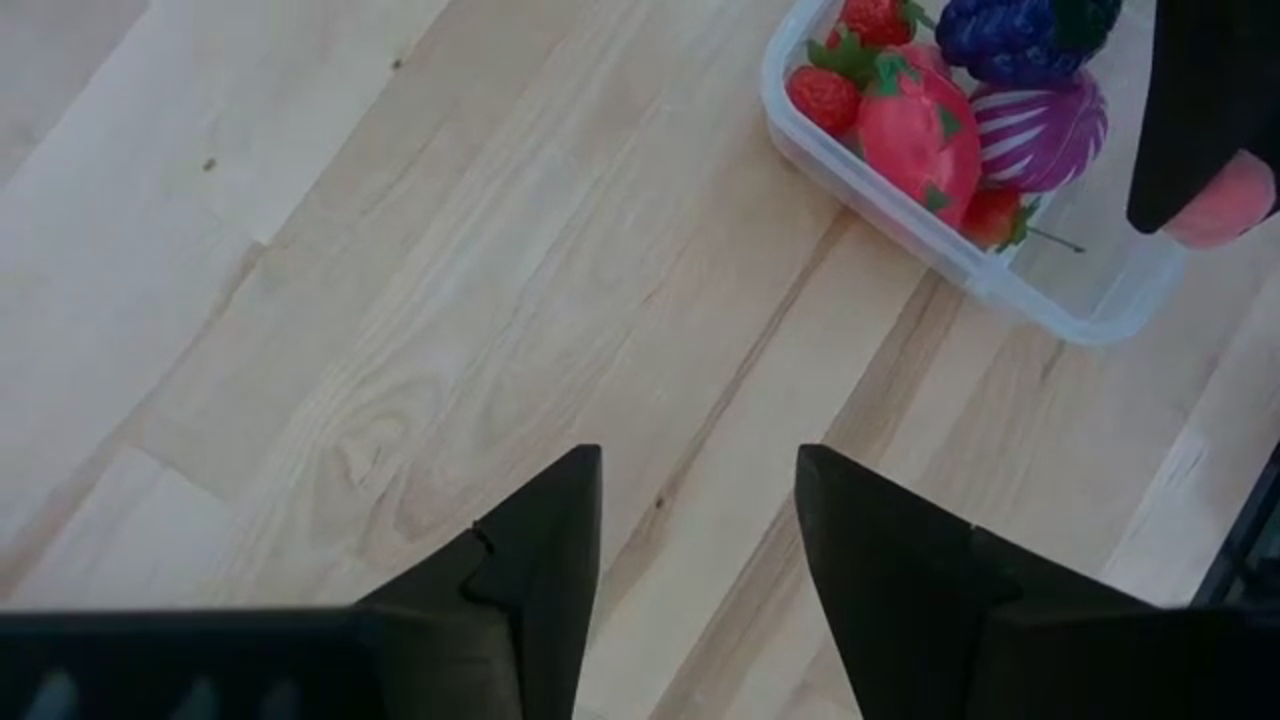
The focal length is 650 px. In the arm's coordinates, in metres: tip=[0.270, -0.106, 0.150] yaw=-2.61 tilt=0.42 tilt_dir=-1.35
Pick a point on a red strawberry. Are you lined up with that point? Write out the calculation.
Red strawberry: pixel (825, 99)
Where the gripper would land: (618, 432)
Offset right in the image ≈ 0.077 m
Offset up in the image ≈ 0.130 m
Image right, in the arm's axes = (cos(yaw), sin(yaw)) = (cos(-2.61), sin(-2.61)) = (-0.862, -0.507)
Image up, in the arm's axes = (-sin(yaw), cos(yaw)) = (0.507, -0.862)
Move = offset right · image right + offset up · image up = 0.077 · (-0.862, -0.507) + 0.130 · (0.507, -0.862) = (0.000, -0.151) m
Target = tip + move = (0.270, -0.106) + (0.000, -0.151) = (0.270, -0.257) m
Distance to move = √(0.000² + (-0.151)²) = 0.151 m
Lined up (within 0.02 m)? 0.151 ≥ 0.02, so no
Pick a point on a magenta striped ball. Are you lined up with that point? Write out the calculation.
Magenta striped ball: pixel (1043, 127)
Where the gripper would land: (618, 432)
Offset right in the image ≈ 0.157 m
Offset up in the image ≈ 0.117 m
Image right, in the arm's axes = (cos(yaw), sin(yaw)) = (cos(-2.61), sin(-2.61)) = (-0.862, -0.507)
Image up, in the arm's axes = (-sin(yaw), cos(yaw)) = (0.507, -0.862)
Move = offset right · image right + offset up · image up = 0.157 · (-0.862, -0.507) + 0.117 · (0.507, -0.862) = (-0.076, -0.180) m
Target = tip + move = (0.270, -0.106) + (-0.076, -0.180) = (0.194, -0.286) m
Distance to move = √((-0.076)² + (-0.180)²) = 0.195 m
Lined up (within 0.02 m)? 0.195 ≥ 0.02, so no
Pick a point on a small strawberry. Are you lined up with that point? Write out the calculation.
Small strawberry: pixel (997, 219)
Where the gripper would land: (618, 432)
Offset right in the image ≈ 0.154 m
Offset up in the image ≈ 0.088 m
Image right, in the arm's axes = (cos(yaw), sin(yaw)) = (cos(-2.61), sin(-2.61)) = (-0.862, -0.507)
Image up, in the arm's axes = (-sin(yaw), cos(yaw)) = (0.507, -0.862)
Move = offset right · image right + offset up · image up = 0.154 · (-0.862, -0.507) + 0.088 · (0.507, -0.862) = (-0.088, -0.154) m
Target = tip + move = (0.270, -0.106) + (-0.088, -0.154) = (0.182, -0.260) m
Distance to move = √((-0.088)² + (-0.154)²) = 0.177 m
Lined up (within 0.02 m)? 0.177 ≥ 0.02, so no
